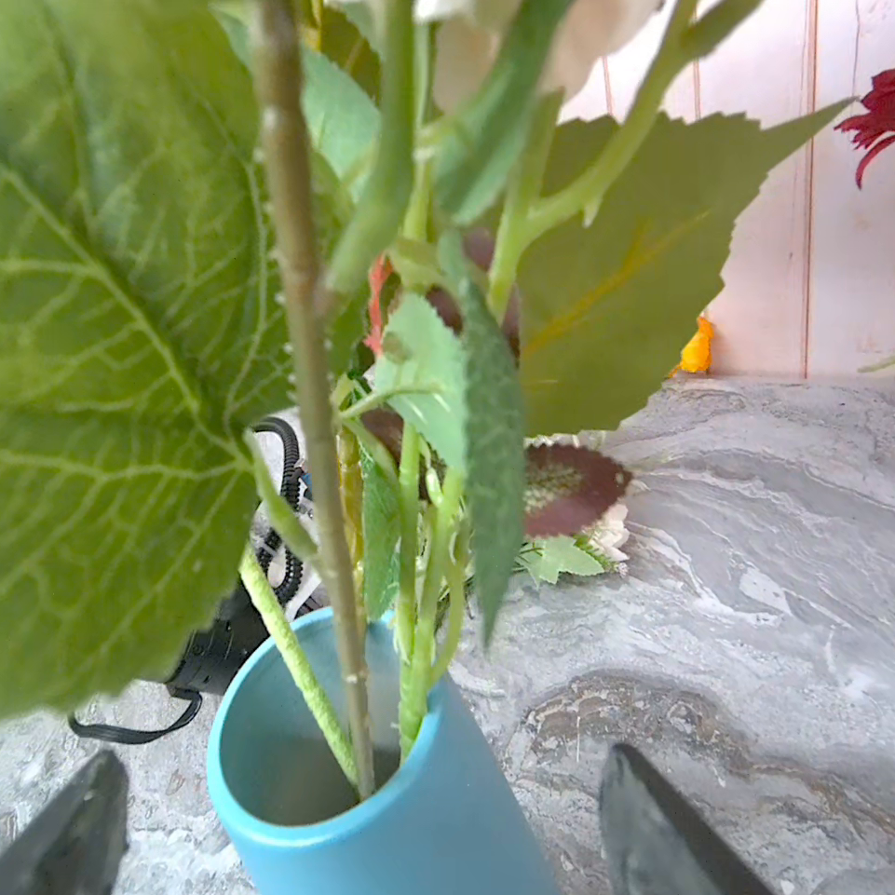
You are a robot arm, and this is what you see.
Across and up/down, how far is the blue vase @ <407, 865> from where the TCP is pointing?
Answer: I'd say 0.013 metres right and 0.068 metres down.
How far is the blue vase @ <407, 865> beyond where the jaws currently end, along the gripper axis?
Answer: Around 0.027 metres to go.
